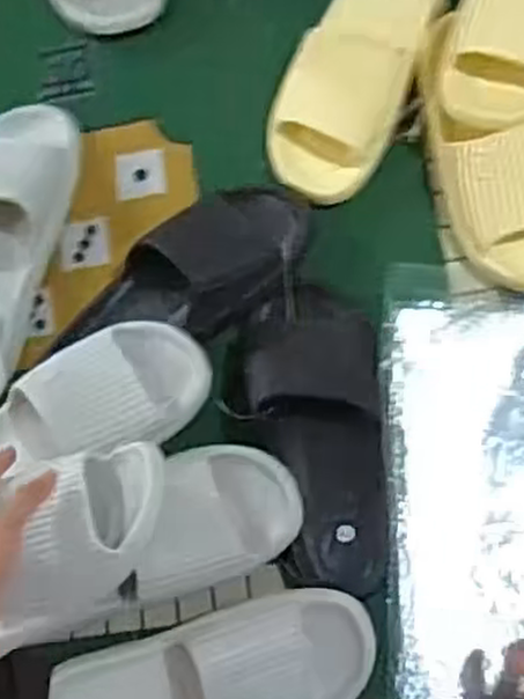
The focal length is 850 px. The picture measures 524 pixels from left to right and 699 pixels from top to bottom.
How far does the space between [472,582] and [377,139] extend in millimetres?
371

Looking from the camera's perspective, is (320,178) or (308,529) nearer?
(308,529)

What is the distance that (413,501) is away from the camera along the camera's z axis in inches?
25.74

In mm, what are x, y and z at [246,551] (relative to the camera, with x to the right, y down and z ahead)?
(-12, 156, 639)

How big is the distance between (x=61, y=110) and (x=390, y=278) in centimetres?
34.3

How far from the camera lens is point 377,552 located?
2.118 feet

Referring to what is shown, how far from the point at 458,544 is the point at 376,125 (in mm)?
350

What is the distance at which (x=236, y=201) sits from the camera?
741mm

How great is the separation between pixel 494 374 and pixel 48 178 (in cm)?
41.8

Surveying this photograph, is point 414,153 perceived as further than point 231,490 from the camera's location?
Yes

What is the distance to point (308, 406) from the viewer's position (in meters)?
0.671

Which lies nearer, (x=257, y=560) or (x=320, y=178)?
(x=257, y=560)

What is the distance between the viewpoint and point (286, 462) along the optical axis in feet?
2.196

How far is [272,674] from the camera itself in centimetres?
58.9

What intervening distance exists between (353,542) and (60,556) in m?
0.229

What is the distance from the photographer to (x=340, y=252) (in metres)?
0.728

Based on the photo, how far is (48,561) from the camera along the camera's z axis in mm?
554

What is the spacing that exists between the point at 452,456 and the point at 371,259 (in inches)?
7.00

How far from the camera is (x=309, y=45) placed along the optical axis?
772mm

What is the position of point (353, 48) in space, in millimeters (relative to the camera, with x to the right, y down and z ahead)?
(75, -239, 763)

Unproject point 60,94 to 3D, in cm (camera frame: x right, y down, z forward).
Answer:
(-18.1, -22.2, 83.5)
